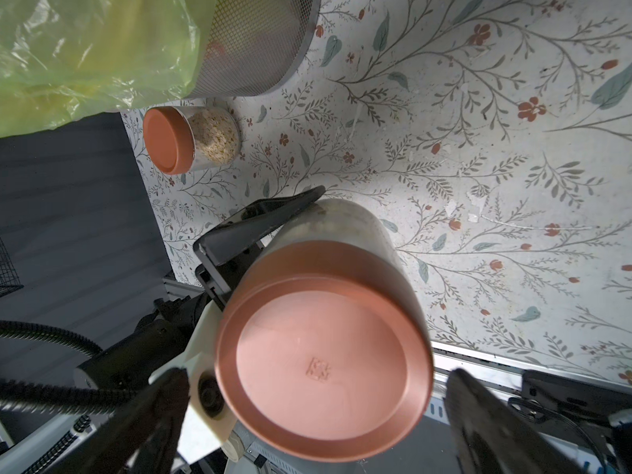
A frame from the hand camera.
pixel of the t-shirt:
no t-shirt in this image
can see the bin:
yep
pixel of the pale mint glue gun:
no pale mint glue gun in view
